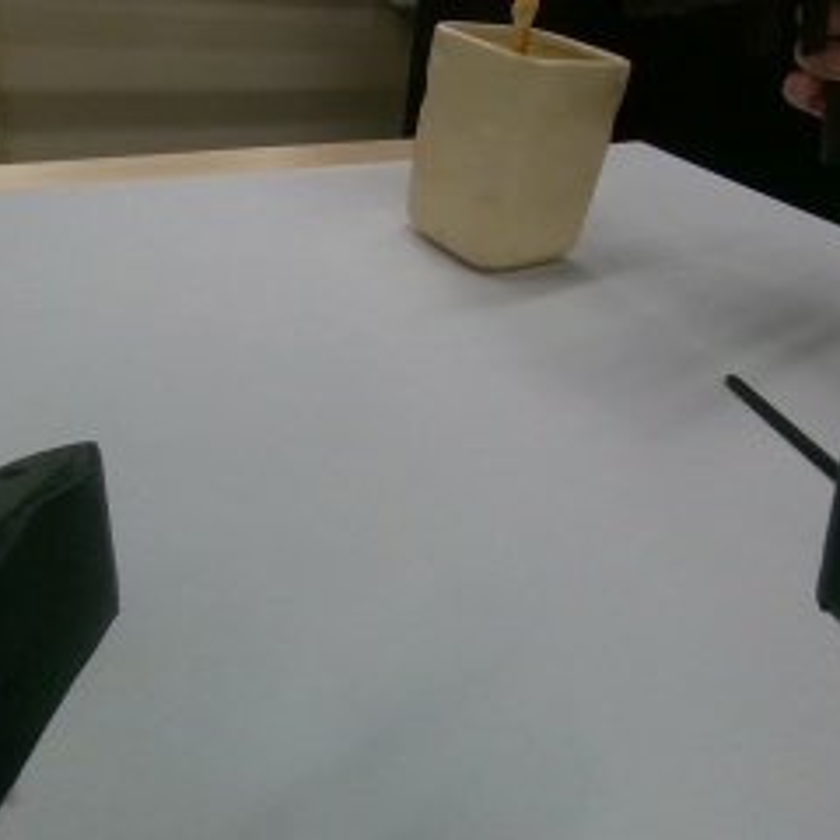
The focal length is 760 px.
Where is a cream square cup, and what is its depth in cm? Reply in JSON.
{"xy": [519, 113], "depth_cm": 35.9}
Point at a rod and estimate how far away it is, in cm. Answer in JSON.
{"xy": [810, 449], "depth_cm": 31.4}
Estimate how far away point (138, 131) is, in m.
1.51
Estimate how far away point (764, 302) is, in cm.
44.0
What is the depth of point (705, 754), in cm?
19.1
